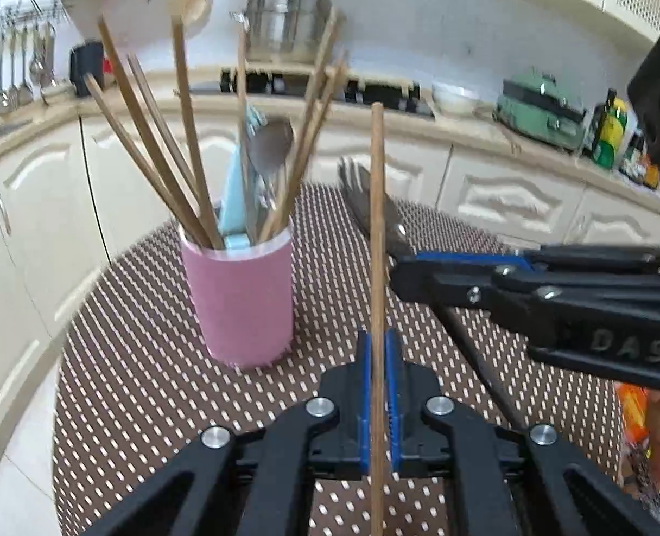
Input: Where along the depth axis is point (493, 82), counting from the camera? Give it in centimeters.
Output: 95.1 centimeters
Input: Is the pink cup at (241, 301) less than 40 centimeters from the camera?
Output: yes
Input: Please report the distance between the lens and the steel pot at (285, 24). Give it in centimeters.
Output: 72.4 centimeters
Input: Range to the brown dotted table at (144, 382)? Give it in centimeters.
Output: 21.0 centimeters
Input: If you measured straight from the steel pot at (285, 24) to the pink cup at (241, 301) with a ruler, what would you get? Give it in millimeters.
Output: 861 millimeters
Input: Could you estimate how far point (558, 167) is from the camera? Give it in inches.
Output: 24.7 inches
